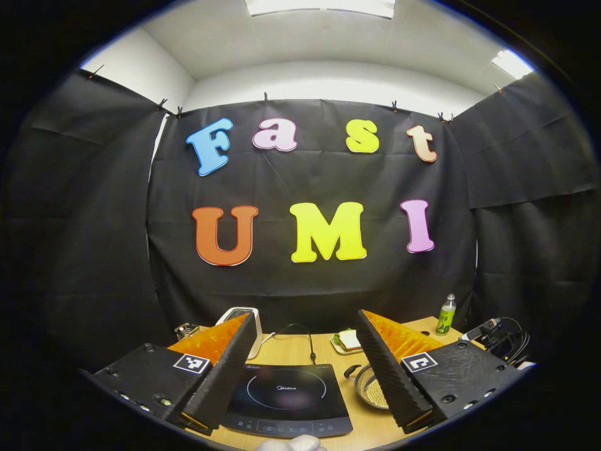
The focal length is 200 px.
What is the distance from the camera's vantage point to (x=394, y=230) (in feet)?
2.898

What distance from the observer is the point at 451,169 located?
2.970ft

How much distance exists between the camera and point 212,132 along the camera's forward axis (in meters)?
0.884

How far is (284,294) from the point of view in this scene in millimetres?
828

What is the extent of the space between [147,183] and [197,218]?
1.167 ft

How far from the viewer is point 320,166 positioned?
35.84 inches

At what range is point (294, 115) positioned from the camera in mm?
927

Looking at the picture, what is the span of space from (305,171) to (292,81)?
1255mm

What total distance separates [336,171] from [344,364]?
909mm

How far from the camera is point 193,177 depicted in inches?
33.72

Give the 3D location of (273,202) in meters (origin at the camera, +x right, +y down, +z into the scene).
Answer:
(-0.119, -0.116, 0.883)

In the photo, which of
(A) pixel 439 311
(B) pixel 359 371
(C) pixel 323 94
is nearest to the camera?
(B) pixel 359 371

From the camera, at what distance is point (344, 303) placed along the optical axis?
82.9 centimetres

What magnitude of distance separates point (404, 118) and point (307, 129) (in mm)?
656

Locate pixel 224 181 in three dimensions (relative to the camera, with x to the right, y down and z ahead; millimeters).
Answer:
(-358, -235, 871)

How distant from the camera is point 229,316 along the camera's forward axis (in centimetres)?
61.3

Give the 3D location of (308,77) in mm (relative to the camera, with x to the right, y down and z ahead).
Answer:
(52, -1470, 1298)

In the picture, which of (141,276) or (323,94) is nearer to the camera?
(141,276)

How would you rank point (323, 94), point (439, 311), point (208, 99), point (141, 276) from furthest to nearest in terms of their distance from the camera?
1. point (208, 99)
2. point (323, 94)
3. point (439, 311)
4. point (141, 276)

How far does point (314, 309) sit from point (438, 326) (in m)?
0.545

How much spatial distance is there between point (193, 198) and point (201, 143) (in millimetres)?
340

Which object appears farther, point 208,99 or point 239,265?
point 208,99

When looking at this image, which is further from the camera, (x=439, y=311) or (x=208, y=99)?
(x=208, y=99)
